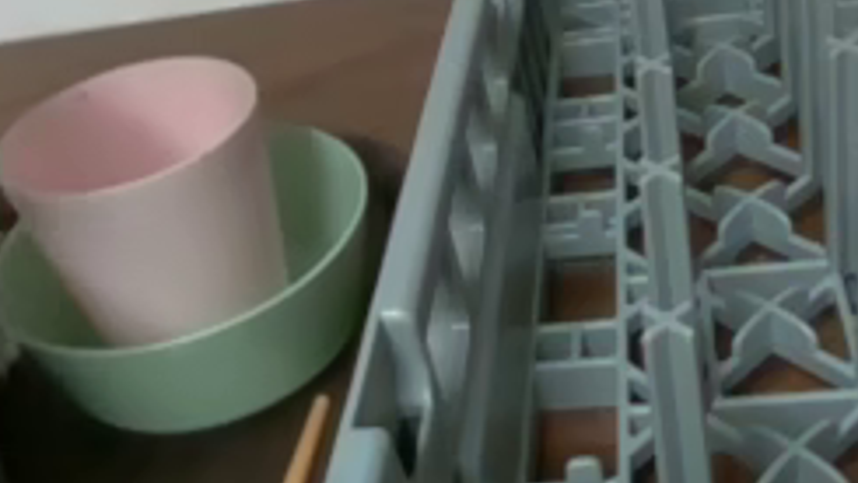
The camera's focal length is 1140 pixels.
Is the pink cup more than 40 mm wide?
yes
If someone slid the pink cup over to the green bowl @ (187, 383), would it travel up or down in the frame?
down
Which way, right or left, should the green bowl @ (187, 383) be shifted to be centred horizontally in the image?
right
